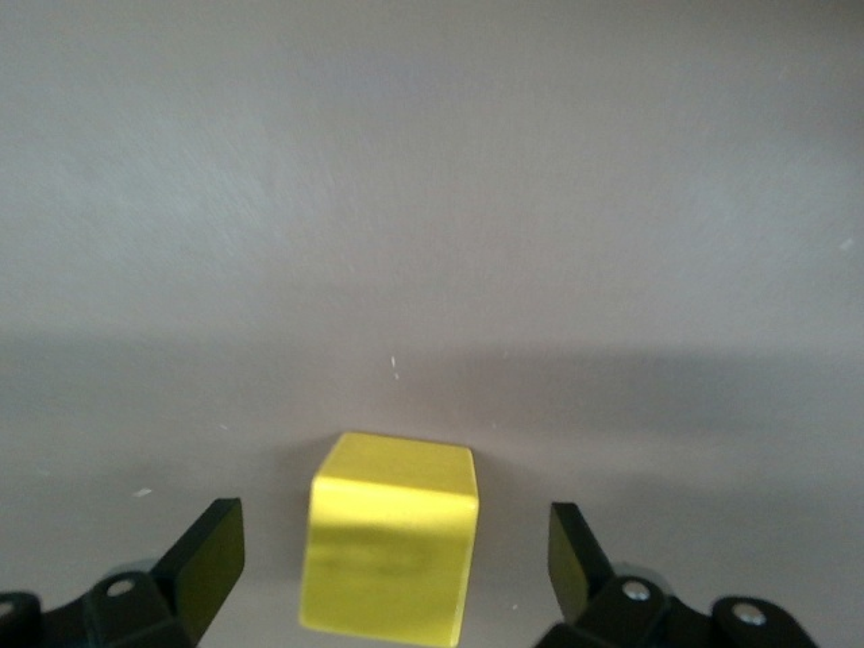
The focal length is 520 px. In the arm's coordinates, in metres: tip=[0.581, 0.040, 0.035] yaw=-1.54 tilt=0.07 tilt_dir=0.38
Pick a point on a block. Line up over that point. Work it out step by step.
Block: at (393, 554)
Where the gripper would land: (401, 516)
Gap right in the image ≈ -0.001 m
Gap up in the image ≈ -0.006 m
Image right, in the arm's axes = (cos(yaw), sin(yaw)) = (cos(-1.54), sin(-1.54)) = (0.031, -1.000)
Image up, in the arm's axes = (-sin(yaw), cos(yaw)) = (1.000, 0.031)
Move = gap right × image right + gap up × image up = -0.001 × (0.031, -1.000) + (-0.006) × (1.000, 0.031) = (-0.006, 0.001) m
Target = tip + move = (0.581, 0.040) + (-0.006, 0.001) = (0.575, 0.041) m
Length of the move = √((-0.006)² + 0.001²) = 0.006 m
Lined up before moving (within 0.02 m)? 0.006 < 0.02, so yes
